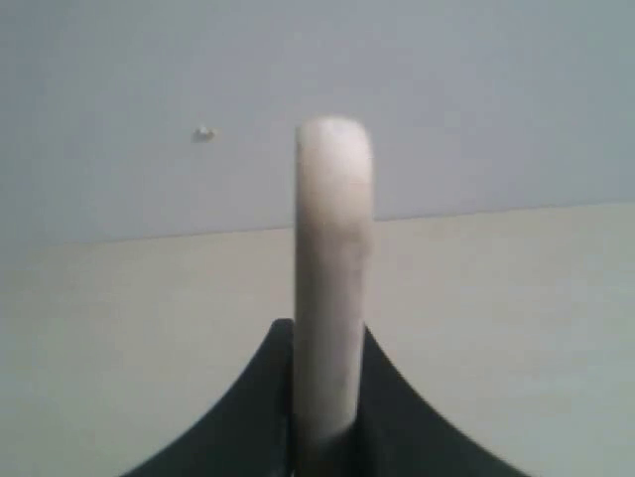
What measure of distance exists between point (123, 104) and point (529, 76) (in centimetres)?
40.9

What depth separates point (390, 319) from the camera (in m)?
0.401

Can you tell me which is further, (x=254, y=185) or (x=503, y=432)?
(x=254, y=185)

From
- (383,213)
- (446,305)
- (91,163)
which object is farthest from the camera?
(91,163)

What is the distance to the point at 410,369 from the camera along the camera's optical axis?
35.1cm

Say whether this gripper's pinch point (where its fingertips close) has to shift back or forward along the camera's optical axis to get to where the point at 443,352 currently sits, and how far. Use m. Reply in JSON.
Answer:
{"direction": "forward", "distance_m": 0.237}

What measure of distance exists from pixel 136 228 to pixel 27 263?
0.181 meters

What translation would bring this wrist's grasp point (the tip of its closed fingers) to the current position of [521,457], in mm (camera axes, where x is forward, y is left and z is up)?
(157, -116, -101)

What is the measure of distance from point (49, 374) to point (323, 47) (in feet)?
1.292

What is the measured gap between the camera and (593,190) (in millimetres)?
452

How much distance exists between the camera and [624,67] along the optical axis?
0.389 meters

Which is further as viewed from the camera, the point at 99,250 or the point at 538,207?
the point at 99,250

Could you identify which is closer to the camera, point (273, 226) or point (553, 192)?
point (553, 192)

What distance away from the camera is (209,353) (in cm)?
42.5

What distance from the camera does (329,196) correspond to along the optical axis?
0.066 metres

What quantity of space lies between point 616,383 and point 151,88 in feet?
1.573

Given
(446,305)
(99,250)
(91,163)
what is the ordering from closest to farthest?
1. (446,305)
2. (91,163)
3. (99,250)

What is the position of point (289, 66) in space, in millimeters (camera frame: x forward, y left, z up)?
(461, 25, 145)

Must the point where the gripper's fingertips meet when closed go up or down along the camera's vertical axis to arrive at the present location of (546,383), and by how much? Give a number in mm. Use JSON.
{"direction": "down", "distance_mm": 71}

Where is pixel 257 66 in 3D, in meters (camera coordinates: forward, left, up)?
(0.470, 0.056, 0.148)

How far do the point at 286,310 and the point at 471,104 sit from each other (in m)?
0.249

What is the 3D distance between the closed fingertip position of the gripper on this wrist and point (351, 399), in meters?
0.040

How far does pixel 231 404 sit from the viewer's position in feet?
0.273

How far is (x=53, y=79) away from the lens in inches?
21.46

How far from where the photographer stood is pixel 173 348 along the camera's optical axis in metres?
0.444

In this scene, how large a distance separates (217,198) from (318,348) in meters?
0.516

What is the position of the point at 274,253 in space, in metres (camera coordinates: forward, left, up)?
(0.539, 0.046, -0.037)
